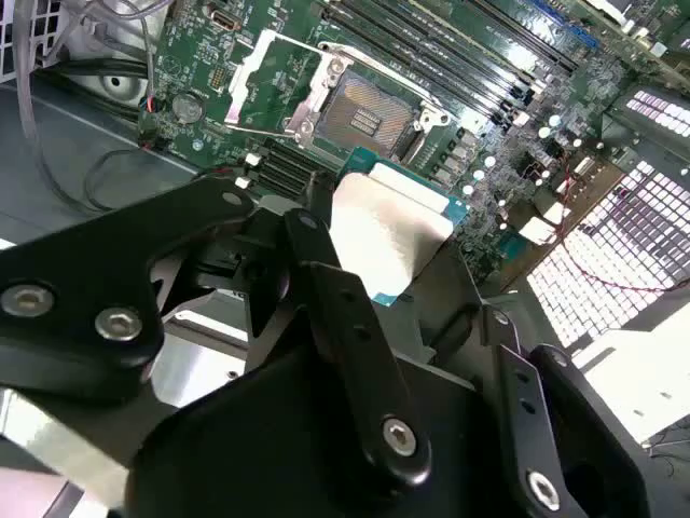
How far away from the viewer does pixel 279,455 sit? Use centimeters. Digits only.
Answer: 6.0
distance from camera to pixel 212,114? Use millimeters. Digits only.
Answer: 301
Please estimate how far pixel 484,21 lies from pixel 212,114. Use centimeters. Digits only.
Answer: 19.0
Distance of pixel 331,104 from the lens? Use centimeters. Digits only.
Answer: 29.1
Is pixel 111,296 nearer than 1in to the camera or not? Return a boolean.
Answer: false
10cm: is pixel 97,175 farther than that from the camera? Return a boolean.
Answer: true
